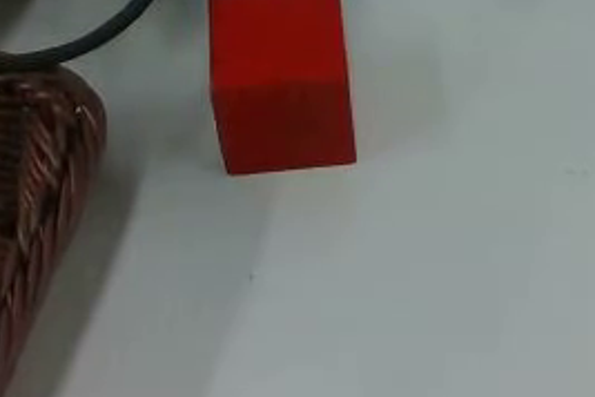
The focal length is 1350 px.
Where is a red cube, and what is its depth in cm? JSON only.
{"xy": [281, 92], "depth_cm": 46.5}
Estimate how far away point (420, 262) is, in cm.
46.8
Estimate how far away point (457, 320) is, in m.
0.452
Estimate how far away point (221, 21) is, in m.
0.481
